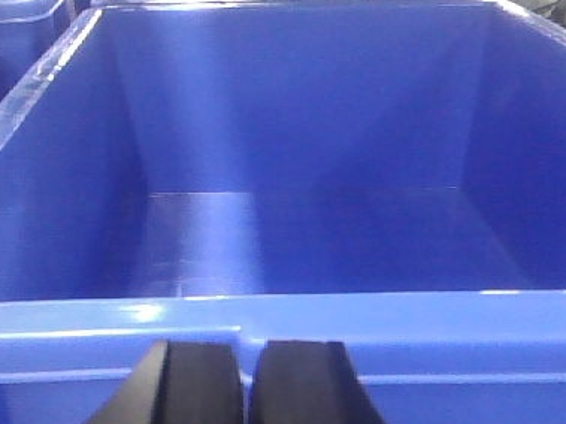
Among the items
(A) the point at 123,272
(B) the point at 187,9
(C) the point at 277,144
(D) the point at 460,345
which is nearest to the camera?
(D) the point at 460,345

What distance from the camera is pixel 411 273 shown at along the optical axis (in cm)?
55.3

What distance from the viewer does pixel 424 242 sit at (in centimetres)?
59.6

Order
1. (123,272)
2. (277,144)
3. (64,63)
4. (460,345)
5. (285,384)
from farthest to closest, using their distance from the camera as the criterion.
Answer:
(277,144) > (123,272) > (64,63) > (460,345) > (285,384)

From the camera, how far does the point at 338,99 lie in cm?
64.7

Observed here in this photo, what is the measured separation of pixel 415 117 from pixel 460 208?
88 millimetres

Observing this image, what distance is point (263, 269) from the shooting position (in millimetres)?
553

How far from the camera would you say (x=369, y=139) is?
0.66 m

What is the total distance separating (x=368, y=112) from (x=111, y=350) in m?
0.49

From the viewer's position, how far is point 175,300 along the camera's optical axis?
0.21 metres

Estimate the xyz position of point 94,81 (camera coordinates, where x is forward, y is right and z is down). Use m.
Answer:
(0.532, -0.138, -0.096)

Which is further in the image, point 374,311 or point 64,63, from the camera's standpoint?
point 64,63

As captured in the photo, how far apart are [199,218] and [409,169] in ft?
0.65

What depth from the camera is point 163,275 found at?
0.54m

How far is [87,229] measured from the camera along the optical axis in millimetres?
482

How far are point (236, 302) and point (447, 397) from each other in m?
0.07

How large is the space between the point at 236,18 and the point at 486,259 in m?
0.28

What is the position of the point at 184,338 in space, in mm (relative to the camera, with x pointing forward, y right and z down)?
(200, -27, 35)

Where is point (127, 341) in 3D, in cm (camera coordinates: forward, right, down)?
(19.8, -4.2, 3.5)

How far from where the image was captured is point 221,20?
2.009 feet

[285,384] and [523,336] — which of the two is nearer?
[285,384]

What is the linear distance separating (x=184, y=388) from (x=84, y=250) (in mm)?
387

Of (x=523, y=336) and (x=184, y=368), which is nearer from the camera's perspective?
(x=184, y=368)
